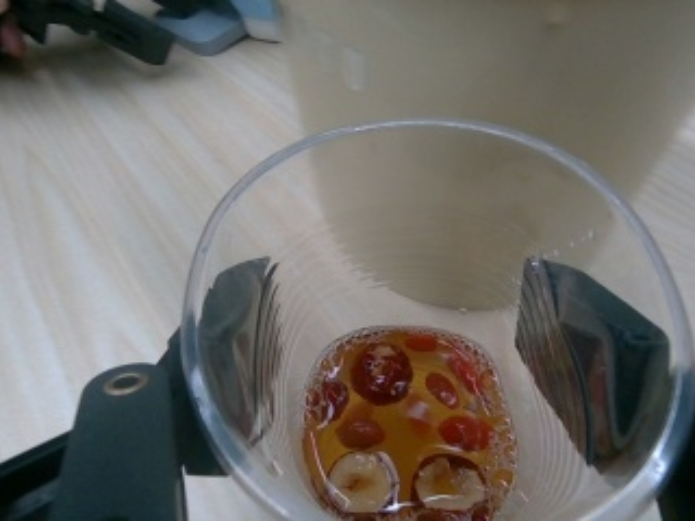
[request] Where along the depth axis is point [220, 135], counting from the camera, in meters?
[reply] That's 0.263 meters.
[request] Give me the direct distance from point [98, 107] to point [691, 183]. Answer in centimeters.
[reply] I get 32.8 centimeters.
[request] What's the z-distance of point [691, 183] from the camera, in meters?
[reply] Looks like 0.224 meters.
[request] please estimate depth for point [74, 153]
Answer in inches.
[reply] It's 10.2 inches away.
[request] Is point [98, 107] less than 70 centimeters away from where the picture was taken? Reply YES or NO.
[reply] YES
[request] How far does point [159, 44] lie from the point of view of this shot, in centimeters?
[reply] That's 27.9 centimeters.
